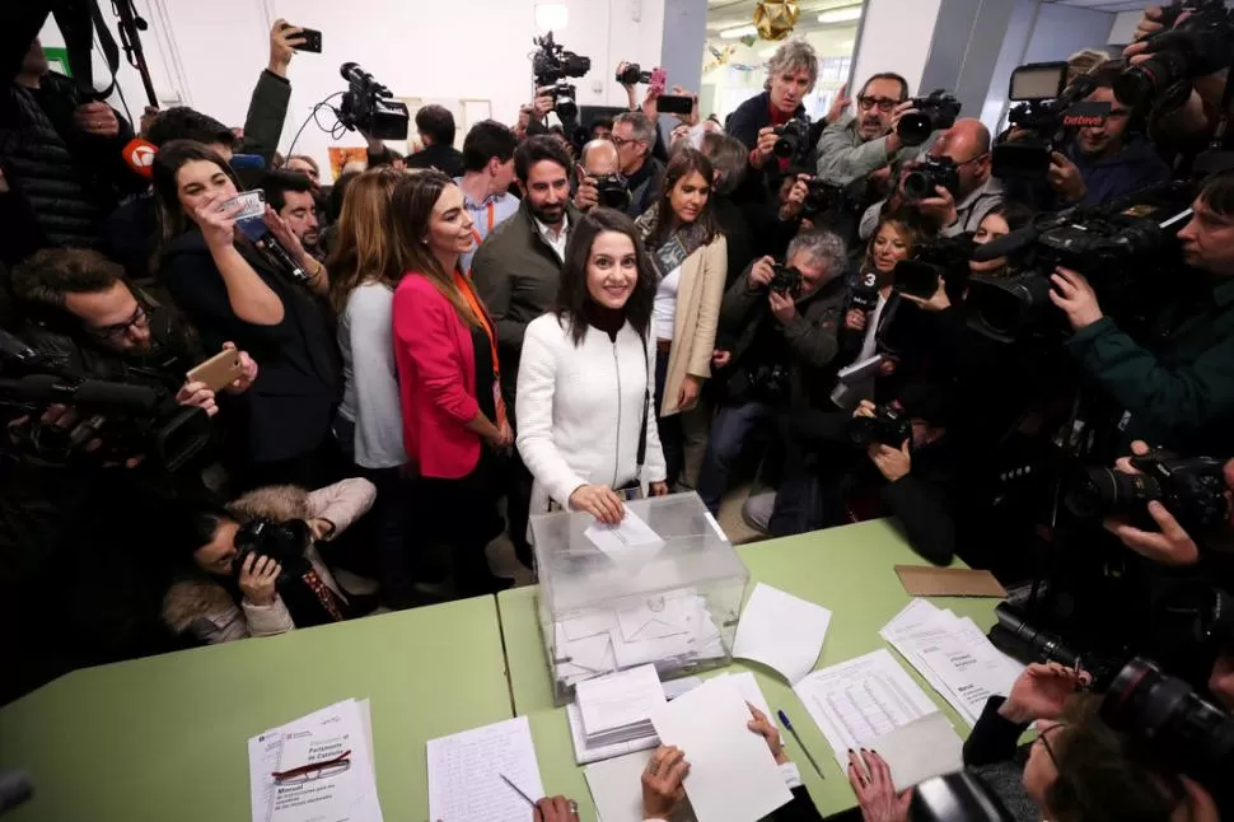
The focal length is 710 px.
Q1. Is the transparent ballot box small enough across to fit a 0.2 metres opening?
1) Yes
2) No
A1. 2

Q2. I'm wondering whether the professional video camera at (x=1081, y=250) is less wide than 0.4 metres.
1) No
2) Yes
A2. 2

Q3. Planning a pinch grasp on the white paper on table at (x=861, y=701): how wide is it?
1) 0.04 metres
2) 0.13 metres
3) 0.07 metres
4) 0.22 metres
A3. 4

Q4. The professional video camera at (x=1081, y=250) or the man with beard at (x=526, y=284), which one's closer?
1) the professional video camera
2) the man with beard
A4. 1

